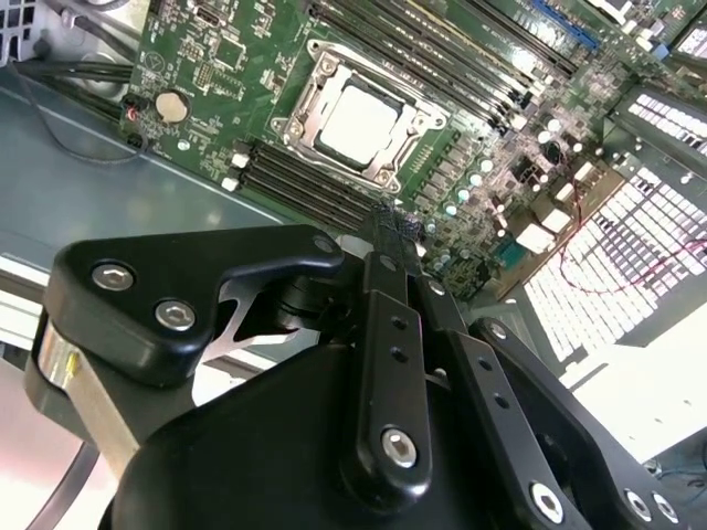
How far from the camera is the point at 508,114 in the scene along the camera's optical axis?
0.28m

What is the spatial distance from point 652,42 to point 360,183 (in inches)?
7.26

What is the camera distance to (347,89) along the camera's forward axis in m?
0.28

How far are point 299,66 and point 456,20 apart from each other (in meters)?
0.10

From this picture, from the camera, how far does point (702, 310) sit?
19.8cm

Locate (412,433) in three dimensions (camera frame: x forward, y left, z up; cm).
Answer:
(6.6, -0.9, -2.6)

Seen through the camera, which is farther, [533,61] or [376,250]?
[533,61]

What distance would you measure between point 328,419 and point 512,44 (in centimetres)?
26.8

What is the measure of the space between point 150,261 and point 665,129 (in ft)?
0.95

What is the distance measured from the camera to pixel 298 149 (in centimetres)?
30.3

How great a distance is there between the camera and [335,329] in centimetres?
10.9

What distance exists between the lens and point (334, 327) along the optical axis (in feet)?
0.36

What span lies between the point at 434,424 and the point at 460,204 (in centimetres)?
26.9

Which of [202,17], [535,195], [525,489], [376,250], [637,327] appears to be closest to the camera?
[525,489]

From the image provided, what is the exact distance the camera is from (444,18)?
0.26m

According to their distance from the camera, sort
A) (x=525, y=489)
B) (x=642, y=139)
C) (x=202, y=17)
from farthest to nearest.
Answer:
(x=642, y=139), (x=202, y=17), (x=525, y=489)

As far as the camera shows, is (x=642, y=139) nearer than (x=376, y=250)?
No

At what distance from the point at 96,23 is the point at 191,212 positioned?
0.13 meters

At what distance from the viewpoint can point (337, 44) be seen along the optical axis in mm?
267

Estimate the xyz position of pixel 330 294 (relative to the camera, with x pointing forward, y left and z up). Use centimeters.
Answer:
(11.1, 0.5, -0.8)

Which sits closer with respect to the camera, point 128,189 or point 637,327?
point 637,327

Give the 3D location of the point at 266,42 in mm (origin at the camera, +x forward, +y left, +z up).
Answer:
(269, 52, 136)

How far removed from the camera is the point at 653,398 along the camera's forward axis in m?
0.50
